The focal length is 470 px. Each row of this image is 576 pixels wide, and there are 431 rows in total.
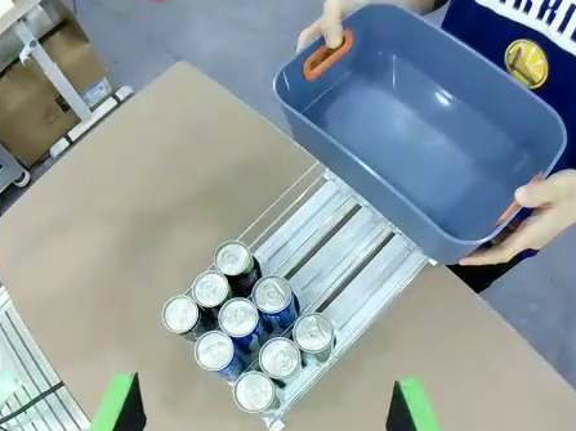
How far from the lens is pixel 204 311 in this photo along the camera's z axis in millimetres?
623

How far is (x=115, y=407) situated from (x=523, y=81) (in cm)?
57.8

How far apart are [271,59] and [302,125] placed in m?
1.74

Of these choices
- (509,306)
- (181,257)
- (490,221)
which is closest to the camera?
(490,221)

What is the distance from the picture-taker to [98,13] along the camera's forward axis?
2420 mm

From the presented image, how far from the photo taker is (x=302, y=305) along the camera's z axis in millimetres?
715

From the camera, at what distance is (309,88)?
21.35 inches

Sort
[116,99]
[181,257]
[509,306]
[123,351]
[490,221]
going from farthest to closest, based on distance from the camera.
1. [116,99]
2. [509,306]
3. [181,257]
4. [123,351]
5. [490,221]

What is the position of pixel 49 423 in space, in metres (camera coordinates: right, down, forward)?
(-0.483, 0.418, 0.786)

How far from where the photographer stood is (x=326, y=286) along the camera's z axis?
72.5cm

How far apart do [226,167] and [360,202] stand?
0.825ft

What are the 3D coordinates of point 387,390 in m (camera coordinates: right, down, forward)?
(0.152, 0.259, 0.651)

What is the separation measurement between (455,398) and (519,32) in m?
0.52

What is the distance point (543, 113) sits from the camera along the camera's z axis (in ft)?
1.37

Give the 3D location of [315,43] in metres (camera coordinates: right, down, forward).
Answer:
(0.033, -0.201, 0.514)

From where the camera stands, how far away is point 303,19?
2.19 metres

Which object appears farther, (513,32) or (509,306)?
(509,306)

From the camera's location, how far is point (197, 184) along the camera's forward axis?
832 mm

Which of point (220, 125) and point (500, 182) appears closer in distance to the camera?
point (500, 182)

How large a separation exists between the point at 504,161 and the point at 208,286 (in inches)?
16.11

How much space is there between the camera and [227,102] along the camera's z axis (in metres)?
0.91

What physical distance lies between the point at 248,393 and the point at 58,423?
20.55 inches

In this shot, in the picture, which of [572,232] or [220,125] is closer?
[220,125]
